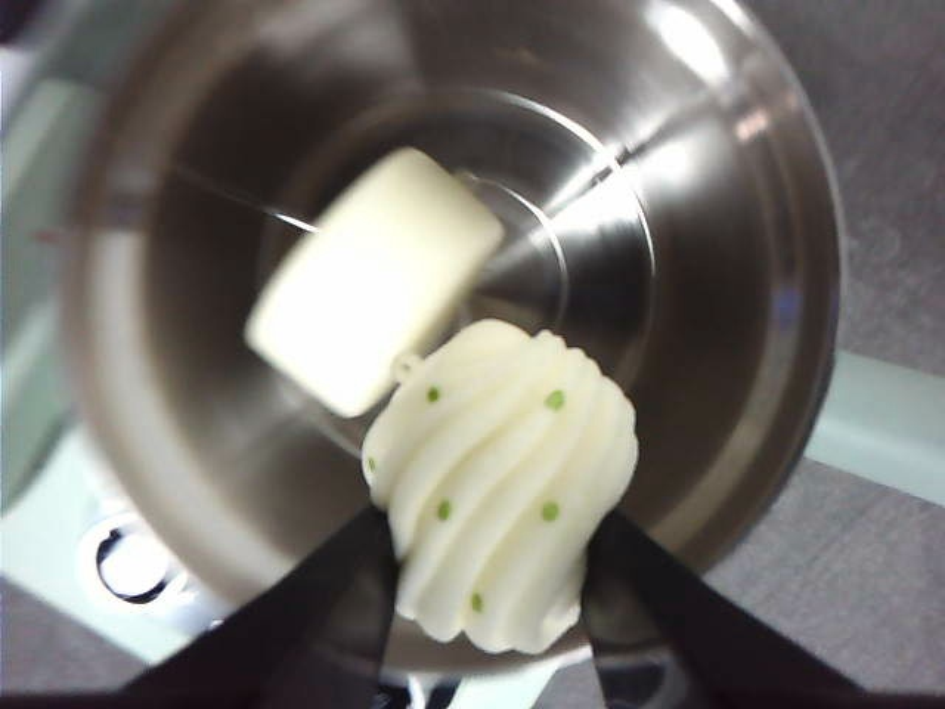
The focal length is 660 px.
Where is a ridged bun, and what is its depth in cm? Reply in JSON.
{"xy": [504, 486], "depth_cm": 10.0}
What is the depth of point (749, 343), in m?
0.143
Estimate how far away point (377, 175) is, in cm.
14.3
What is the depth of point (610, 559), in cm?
9.6
